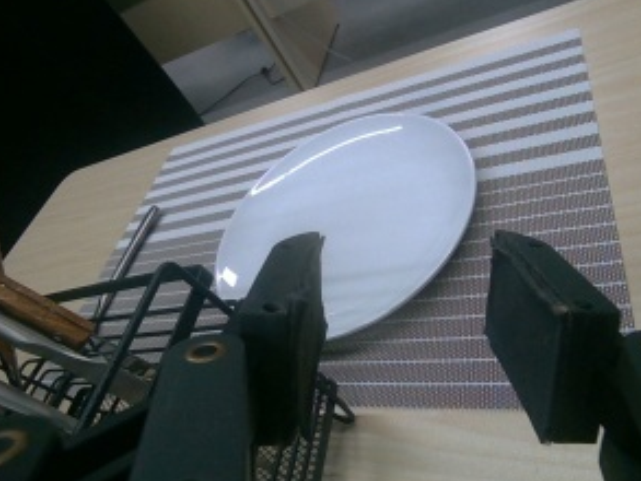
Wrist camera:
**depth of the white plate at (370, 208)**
The depth is 33.9 centimeters.

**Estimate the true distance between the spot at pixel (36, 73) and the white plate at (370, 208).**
approx 133.9 centimeters

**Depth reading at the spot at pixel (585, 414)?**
7.0 centimeters from the camera.

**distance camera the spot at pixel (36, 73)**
It's about 132.9 centimeters away.

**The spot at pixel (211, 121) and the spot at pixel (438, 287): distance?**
About 207.6 centimeters, straight-line.

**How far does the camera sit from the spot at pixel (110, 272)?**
Roughly 47.9 centimeters from the viewpoint.

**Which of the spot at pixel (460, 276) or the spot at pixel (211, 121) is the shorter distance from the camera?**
It looks like the spot at pixel (460, 276) is nearer.

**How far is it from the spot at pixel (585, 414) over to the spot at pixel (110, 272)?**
It comes to 47.5 centimeters.

